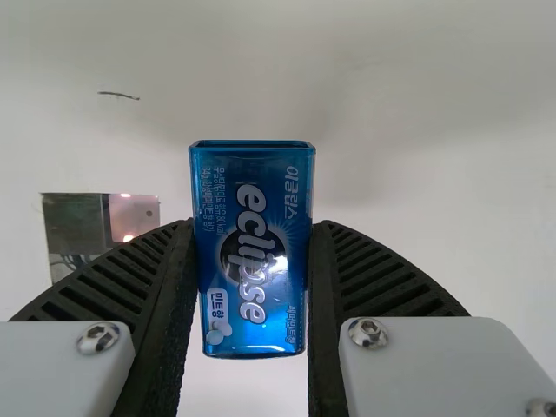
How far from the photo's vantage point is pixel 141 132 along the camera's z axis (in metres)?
0.195

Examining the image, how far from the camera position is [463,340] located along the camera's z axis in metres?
0.060

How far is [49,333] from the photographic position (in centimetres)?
6.2

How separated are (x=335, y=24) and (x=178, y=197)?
0.130m

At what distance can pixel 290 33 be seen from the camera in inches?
7.19

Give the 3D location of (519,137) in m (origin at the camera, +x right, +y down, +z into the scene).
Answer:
(0.136, -0.040, 0.190)

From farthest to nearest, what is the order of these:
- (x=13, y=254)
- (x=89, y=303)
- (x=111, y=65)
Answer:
(x=13, y=254), (x=111, y=65), (x=89, y=303)

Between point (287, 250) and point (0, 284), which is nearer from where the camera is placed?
point (287, 250)

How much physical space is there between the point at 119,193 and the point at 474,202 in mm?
209

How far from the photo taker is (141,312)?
0.076m

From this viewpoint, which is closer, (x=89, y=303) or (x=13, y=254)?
(x=89, y=303)

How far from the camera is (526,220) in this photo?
7.83 inches

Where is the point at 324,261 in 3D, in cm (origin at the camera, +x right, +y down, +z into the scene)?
(1.3, 1.5, 9.5)

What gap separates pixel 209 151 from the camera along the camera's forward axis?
3.98 inches

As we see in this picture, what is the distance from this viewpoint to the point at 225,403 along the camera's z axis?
0.751 ft

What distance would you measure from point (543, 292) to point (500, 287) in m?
0.026

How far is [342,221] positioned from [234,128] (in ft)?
0.270
